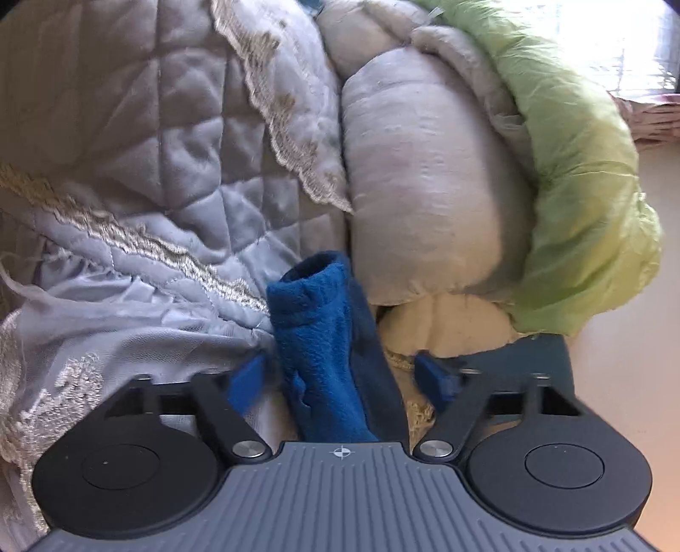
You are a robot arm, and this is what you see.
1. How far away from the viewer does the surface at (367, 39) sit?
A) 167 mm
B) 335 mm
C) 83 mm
B) 335 mm
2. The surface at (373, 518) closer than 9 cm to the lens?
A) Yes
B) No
A) Yes
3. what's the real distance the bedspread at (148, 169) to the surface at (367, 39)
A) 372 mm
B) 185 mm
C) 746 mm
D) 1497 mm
A) 372 mm
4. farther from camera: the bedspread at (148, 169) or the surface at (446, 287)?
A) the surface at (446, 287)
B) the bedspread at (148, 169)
A) the surface at (446, 287)
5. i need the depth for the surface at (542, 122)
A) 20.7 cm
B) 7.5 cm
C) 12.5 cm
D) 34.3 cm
A) 20.7 cm
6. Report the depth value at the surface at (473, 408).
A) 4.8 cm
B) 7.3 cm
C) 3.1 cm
B) 7.3 cm
